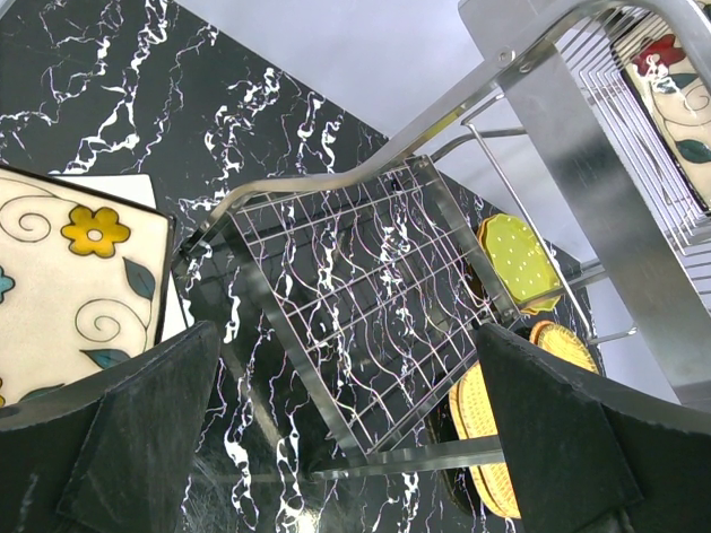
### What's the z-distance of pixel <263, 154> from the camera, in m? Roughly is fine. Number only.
0.57

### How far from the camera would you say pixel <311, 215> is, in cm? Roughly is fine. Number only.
58

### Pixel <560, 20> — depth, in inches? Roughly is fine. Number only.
7

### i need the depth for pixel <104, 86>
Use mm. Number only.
467

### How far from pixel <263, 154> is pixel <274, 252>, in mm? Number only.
139

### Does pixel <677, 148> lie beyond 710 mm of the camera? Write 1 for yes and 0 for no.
0

